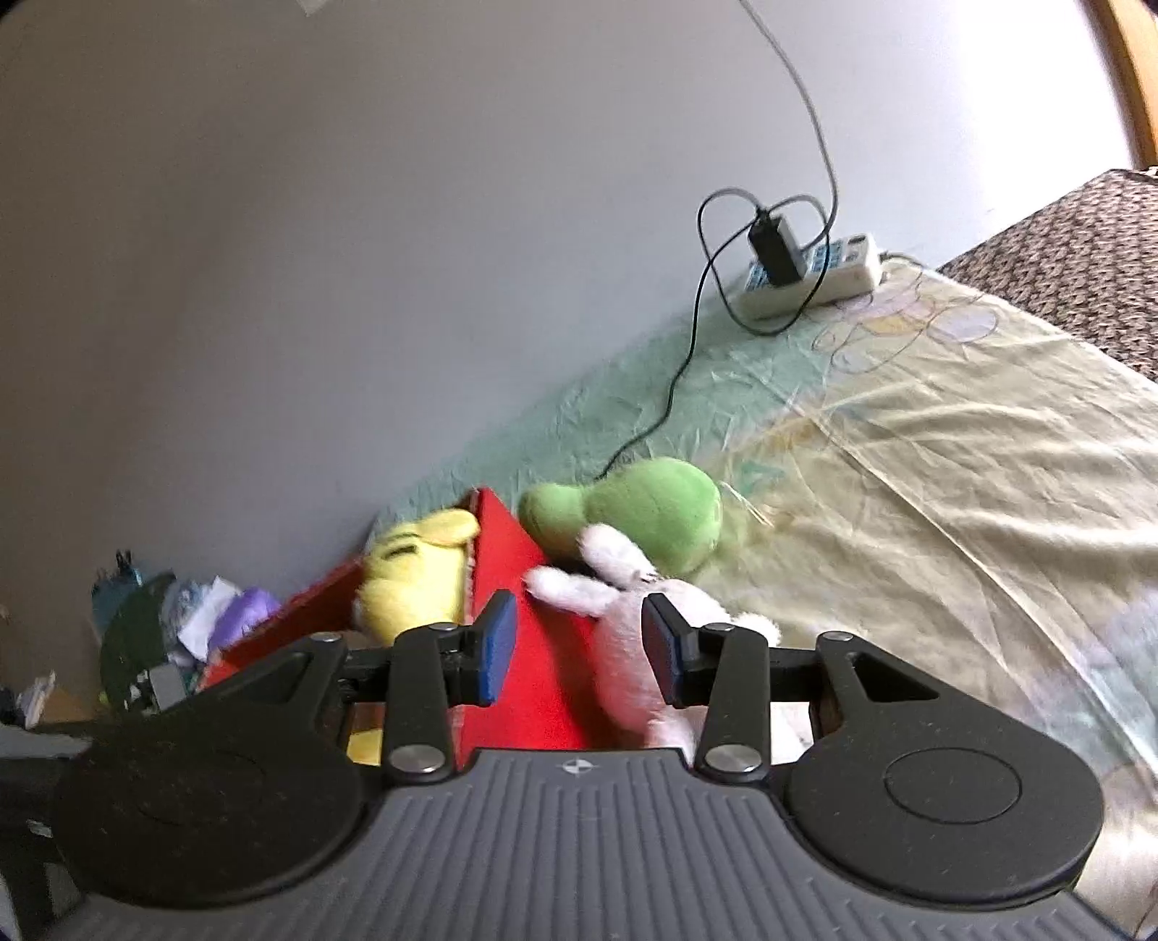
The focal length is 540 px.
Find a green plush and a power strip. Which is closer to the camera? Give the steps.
Green plush: pixel (661, 501), depth: about 31.3 cm
Power strip: pixel (854, 259), depth: about 47.2 cm
Compare the depths: 31.3 < 47.2
Closer: green plush
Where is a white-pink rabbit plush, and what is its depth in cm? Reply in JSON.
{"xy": [624, 681], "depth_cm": 22.8}
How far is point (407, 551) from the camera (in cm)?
23.8
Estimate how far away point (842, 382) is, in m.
0.40
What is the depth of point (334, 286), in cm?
61.5
